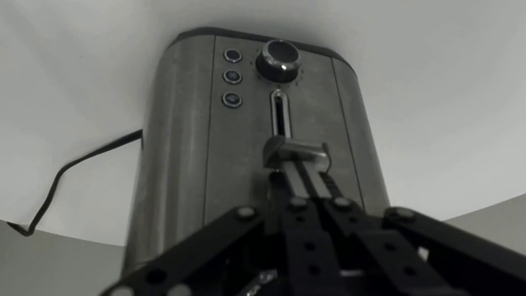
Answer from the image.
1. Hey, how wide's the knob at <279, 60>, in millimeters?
About 26 millimeters.
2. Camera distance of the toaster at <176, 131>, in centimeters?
About 19.8 centimeters.
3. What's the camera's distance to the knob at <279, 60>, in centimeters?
About 22.1 centimeters.
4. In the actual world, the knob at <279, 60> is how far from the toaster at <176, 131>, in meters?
About 0.077 meters.
